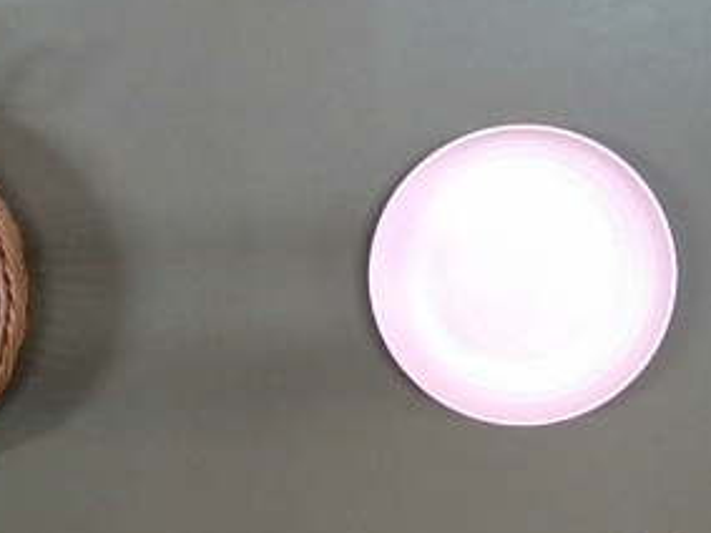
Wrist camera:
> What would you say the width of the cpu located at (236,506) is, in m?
not in this picture
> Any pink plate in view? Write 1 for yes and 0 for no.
1
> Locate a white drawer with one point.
no white drawer visible
